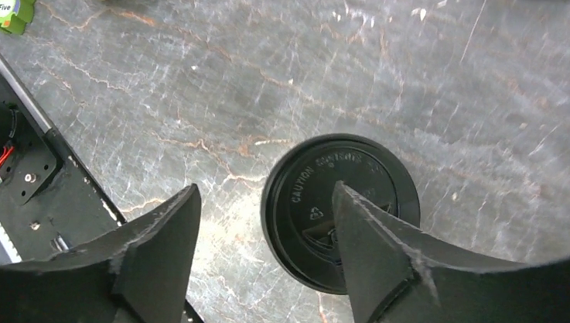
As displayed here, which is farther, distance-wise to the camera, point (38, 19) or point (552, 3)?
point (38, 19)

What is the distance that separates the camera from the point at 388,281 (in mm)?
84

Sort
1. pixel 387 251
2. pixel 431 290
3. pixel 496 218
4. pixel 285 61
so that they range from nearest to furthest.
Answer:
pixel 431 290 → pixel 387 251 → pixel 496 218 → pixel 285 61

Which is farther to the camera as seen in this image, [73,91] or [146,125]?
[73,91]

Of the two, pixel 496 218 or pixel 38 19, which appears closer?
pixel 496 218

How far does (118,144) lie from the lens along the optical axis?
1.149 ft

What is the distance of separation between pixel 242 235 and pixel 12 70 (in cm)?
38.3

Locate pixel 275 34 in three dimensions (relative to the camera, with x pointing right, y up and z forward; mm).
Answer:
(-9, 125, 325)

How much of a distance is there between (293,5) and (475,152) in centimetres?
21.1

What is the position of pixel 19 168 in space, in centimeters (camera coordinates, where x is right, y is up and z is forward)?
(-30.4, -0.8, 36.6)

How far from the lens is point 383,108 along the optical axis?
0.289 metres

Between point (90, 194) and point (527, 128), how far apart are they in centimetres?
40.6

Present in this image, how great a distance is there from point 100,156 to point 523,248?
1.293 ft

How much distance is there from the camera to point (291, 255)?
0.179 meters

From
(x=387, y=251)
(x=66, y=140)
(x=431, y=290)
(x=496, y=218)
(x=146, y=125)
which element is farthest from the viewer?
(x=66, y=140)

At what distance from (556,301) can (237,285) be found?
282mm

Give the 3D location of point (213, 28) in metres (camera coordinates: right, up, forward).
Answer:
(-0.076, 0.140, 0.344)

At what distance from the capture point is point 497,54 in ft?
0.900

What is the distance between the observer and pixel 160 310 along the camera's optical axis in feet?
0.314

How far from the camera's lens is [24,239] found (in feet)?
1.163

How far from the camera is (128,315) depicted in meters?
0.074

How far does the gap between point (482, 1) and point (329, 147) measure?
0.216 m

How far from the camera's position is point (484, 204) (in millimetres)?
260
